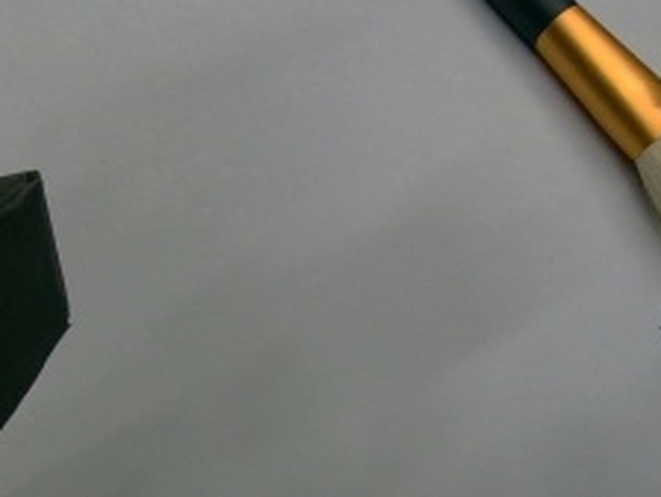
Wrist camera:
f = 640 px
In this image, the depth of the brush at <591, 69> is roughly 18.2 centimetres.
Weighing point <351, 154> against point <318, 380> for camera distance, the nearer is point <318, 380>.
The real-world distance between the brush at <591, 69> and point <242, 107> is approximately 10.0 centimetres.
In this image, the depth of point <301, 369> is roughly 15.4 centimetres.
